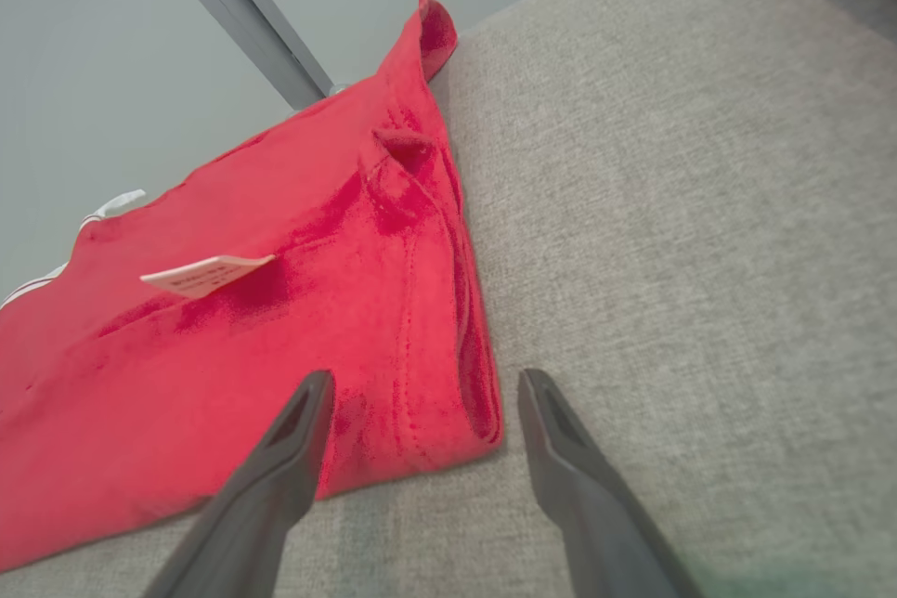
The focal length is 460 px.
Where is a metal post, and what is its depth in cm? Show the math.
Position in the image: (253, 33)
Edge pixels: (236, 44), (278, 8)
Span in pixels = √((278 − 236)² + (44 − 8)²) = 55 px
Actual span ≈ 6.3 cm
Depth = focal length × actual span ÷ span in pixels = 460 × 6.3 ÷ 55 = 52.7 cm
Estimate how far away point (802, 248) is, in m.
0.086
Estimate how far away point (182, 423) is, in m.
0.144
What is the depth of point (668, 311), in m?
0.093
